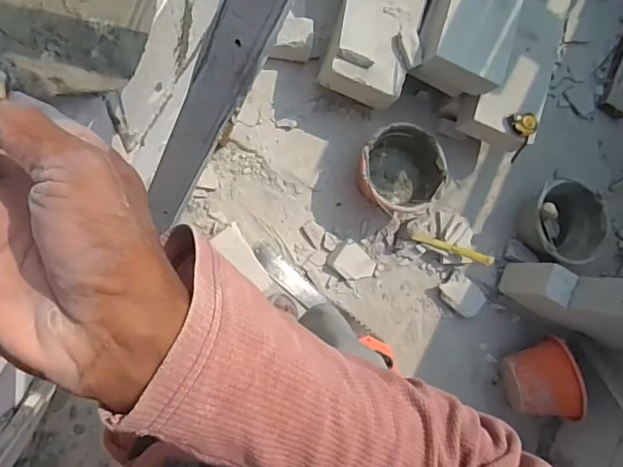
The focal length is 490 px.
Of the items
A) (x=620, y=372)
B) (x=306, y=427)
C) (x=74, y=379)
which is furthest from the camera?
(x=620, y=372)

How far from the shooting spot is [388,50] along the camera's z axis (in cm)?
123.5

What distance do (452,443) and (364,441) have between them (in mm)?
57

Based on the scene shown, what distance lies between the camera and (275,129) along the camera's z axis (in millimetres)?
1354

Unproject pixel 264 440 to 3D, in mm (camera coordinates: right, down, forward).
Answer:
(-21, 93, 220)

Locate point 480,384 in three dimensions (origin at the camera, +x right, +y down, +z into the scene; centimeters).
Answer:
(50.0, 44.8, 147.8)

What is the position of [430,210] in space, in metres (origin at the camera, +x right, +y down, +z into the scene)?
(0.349, -0.067, 1.466)

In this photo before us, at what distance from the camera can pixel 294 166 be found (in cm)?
137.3

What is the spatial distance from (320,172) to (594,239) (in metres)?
0.823

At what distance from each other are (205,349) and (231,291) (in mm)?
39

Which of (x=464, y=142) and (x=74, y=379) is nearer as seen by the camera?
(x=74, y=379)

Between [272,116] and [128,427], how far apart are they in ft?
4.021

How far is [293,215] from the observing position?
4.528ft

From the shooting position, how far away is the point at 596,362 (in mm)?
1403

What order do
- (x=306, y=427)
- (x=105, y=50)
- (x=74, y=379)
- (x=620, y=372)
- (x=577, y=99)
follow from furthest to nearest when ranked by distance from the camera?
(x=577, y=99)
(x=620, y=372)
(x=105, y=50)
(x=306, y=427)
(x=74, y=379)

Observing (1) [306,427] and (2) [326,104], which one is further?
(2) [326,104]

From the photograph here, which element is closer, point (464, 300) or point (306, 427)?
point (306, 427)

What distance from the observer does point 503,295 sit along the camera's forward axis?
1.487 m

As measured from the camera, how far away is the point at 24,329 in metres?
0.180

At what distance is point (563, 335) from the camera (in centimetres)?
147.4

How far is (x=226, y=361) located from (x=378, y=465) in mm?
102

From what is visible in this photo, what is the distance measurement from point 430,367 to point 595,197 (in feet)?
2.242

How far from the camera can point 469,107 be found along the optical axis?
1369 millimetres
